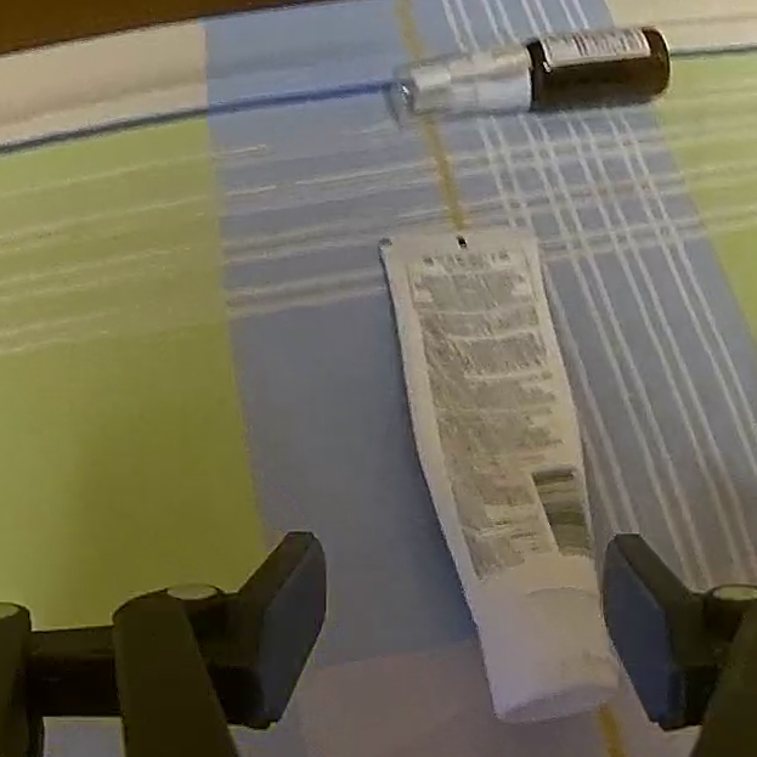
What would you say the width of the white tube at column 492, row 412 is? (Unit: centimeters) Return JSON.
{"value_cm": 3.8}
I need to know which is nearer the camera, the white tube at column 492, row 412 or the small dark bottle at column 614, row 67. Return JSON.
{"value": "white tube"}
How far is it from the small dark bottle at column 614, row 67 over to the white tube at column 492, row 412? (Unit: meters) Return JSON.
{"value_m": 0.125}
